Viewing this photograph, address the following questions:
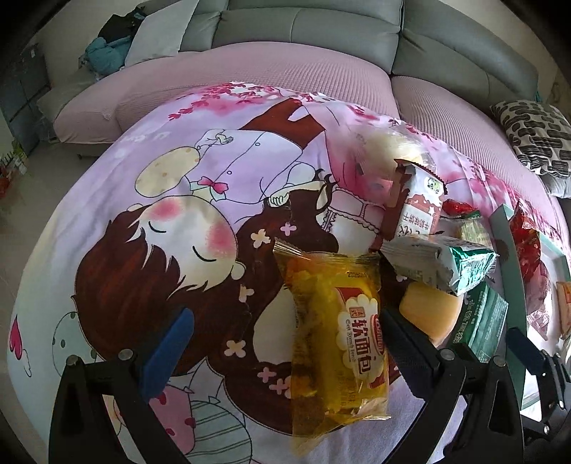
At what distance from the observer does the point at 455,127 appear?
30.5 cm

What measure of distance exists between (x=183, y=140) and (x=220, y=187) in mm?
91

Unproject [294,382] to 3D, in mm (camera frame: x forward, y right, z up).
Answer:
(111, 6, -80)

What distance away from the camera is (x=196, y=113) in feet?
0.754

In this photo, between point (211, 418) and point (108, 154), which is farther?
point (108, 154)

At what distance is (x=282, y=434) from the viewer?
0.307 feet

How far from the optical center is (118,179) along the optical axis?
171 mm

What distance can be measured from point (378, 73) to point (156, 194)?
0.715m

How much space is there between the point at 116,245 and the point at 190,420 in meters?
0.140

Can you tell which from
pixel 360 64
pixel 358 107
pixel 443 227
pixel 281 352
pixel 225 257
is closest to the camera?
pixel 281 352

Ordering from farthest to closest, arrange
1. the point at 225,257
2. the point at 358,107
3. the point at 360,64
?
the point at 360,64 → the point at 358,107 → the point at 225,257

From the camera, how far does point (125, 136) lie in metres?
0.211

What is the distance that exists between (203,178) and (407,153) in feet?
0.578

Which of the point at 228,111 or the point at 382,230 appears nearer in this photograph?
the point at 382,230

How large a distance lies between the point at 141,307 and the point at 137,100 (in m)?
0.600

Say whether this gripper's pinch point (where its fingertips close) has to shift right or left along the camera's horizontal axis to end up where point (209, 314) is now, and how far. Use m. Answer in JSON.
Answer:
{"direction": "left", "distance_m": 0.047}

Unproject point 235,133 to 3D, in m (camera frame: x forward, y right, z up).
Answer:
(0.196, -0.049, 0.113)

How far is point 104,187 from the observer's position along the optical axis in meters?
0.167

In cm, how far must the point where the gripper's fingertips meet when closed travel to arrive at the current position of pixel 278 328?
1.6

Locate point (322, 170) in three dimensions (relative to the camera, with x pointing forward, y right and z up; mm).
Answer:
(183, 33, 66)

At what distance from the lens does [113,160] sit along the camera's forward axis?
18.6 centimetres

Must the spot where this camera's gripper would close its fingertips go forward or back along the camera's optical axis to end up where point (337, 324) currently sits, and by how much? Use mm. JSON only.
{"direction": "back", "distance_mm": 40}

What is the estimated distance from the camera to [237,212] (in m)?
0.160

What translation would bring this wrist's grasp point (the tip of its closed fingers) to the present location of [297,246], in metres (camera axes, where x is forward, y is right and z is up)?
(0.023, 0.009, 0.035)

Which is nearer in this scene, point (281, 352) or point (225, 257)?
point (281, 352)

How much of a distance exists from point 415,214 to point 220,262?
145mm

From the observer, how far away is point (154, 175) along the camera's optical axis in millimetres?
171
